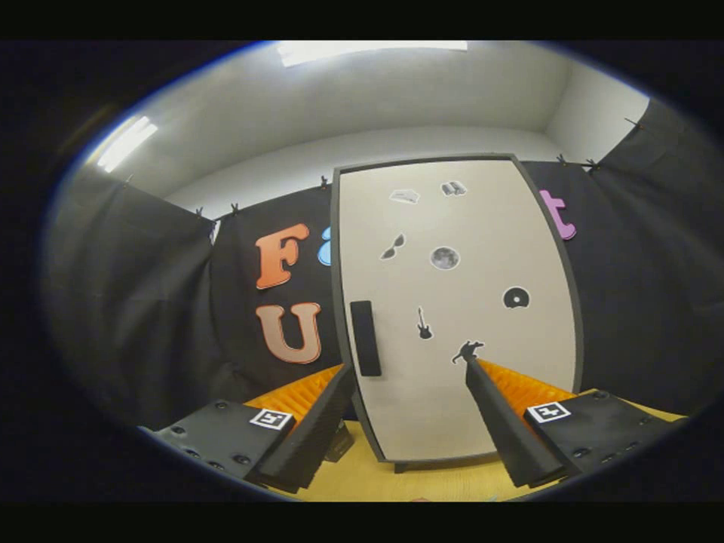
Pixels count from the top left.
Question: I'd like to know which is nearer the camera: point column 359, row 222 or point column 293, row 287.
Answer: Point column 359, row 222.

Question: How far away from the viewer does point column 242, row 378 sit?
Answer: 92.2 cm.

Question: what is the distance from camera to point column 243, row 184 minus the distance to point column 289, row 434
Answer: 172.0 cm.

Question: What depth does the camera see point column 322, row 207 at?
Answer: 111.1 cm.

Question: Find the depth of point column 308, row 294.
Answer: 97.2 cm.

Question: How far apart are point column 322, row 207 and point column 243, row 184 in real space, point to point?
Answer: 118.2 cm.

